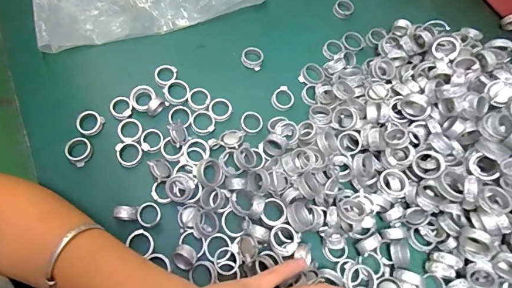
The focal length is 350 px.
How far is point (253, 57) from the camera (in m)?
0.425
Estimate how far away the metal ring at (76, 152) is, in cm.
36.5
